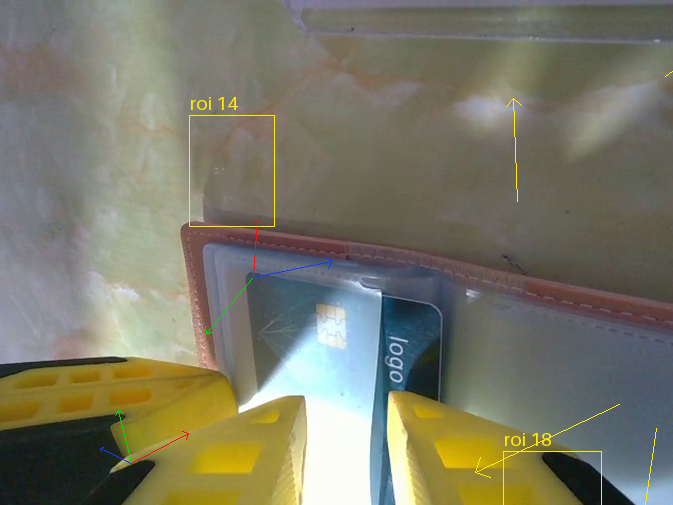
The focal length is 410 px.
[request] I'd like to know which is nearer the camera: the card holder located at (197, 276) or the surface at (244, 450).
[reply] surface at (244, 450)
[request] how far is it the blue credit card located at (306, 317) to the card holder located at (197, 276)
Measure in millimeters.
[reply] 52
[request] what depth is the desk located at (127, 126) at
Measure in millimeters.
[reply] 139
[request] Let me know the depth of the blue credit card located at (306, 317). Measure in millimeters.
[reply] 102
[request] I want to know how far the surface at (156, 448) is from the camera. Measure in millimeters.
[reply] 67
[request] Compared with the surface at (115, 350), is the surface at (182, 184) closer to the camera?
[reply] Yes
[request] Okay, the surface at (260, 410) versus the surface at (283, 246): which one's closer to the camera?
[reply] surface at (260, 410)
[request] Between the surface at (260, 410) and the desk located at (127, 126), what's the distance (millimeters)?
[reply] 111
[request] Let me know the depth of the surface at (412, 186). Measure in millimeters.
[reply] 93
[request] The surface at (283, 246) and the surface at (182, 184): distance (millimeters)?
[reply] 44
